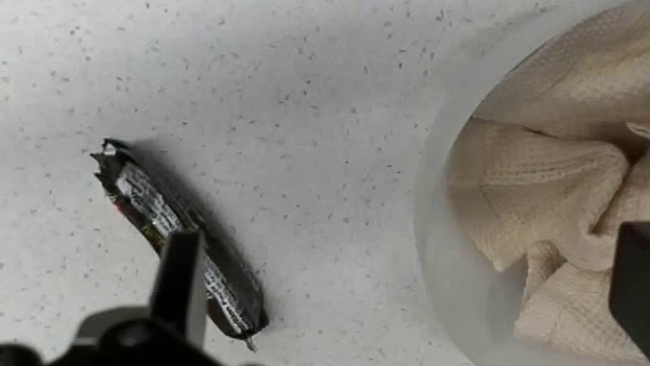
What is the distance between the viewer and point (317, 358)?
0.450 meters

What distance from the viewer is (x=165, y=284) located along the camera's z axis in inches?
5.19

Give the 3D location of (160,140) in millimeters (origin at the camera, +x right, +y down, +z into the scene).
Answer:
(-84, -22, 385)

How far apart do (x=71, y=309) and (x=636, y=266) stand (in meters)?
0.331

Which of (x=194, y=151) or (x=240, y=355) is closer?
(x=194, y=151)

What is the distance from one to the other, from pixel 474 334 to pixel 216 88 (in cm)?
19.9

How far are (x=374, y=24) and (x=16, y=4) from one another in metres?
0.173

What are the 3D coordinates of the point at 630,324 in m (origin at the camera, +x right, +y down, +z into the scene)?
(0.061, 0.029, 0.160)

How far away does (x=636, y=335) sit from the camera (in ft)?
0.516

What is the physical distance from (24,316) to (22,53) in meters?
0.147

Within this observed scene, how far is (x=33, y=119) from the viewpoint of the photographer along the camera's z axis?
37.1cm

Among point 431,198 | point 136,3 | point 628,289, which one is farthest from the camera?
point 431,198

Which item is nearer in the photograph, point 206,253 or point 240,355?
point 206,253

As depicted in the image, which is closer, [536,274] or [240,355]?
[536,274]

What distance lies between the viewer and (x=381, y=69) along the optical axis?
39.1cm

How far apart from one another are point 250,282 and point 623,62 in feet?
0.705

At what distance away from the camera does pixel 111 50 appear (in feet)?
1.196

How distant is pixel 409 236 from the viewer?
16.92 inches

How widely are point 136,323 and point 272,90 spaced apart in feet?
0.914

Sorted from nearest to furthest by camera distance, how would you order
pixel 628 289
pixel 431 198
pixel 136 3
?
pixel 628 289
pixel 136 3
pixel 431 198

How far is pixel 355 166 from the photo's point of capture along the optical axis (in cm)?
40.8

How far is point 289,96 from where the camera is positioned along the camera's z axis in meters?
0.388

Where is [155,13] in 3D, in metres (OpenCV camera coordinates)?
(-0.082, -0.082, 0.361)
